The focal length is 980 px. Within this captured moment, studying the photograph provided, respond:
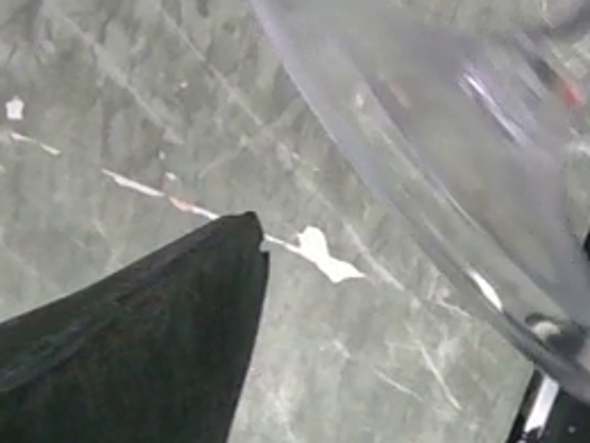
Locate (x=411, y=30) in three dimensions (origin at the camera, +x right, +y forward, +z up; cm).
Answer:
(5.1, 43.1, 8.4)

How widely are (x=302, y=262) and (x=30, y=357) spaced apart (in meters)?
0.332

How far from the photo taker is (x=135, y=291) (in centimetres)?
11.8

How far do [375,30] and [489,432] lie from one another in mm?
196

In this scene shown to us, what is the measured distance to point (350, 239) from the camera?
438 mm

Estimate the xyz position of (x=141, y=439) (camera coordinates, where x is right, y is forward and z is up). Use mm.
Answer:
(-16, 119, -24)

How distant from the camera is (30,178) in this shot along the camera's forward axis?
39.9cm

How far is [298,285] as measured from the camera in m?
0.434

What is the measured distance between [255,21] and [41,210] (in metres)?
0.108

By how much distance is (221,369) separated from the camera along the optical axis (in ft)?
0.475

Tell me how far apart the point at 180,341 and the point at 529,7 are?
363 millimetres

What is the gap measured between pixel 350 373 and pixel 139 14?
0.175m

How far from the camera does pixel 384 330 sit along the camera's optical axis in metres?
0.447

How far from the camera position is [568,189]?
0.466 m

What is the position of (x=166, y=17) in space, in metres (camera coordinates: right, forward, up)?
(-0.049, 0.406, 0.081)

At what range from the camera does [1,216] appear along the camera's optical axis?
1.306 feet

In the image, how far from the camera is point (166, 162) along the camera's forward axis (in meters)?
0.412
